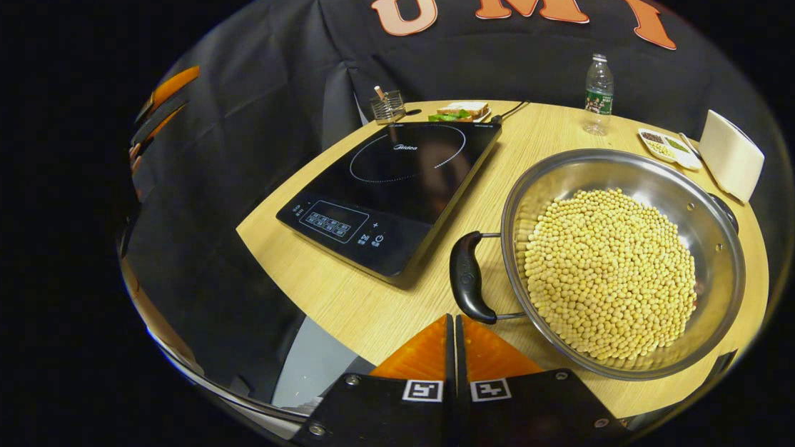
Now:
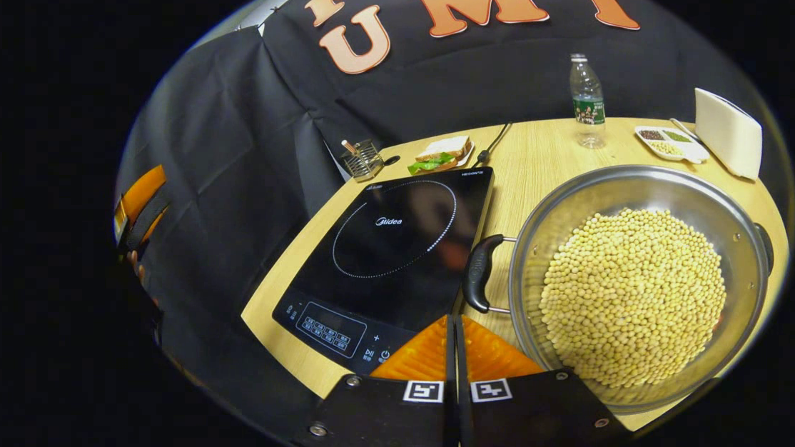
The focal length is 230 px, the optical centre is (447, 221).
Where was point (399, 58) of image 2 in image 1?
[442, 29]
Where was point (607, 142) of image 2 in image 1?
[608, 132]
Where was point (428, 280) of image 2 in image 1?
[430, 187]
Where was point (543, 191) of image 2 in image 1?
[541, 155]
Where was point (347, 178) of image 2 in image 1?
[367, 122]
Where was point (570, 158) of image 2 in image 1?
[571, 137]
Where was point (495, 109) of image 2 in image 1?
[516, 88]
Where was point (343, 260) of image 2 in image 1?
[359, 169]
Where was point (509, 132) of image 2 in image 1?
[525, 108]
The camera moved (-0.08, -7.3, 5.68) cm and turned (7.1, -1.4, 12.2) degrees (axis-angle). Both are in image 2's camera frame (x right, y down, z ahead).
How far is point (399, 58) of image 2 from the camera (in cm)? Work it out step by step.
Same point in image 1: (442, 29)
Lens distortion: too large to triangulate
Estimated depth ≈ 54.3 cm
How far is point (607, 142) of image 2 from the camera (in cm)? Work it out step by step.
Same point in image 1: (608, 132)
Lens distortion: too large to triangulate
Estimated depth ≈ 37.7 cm
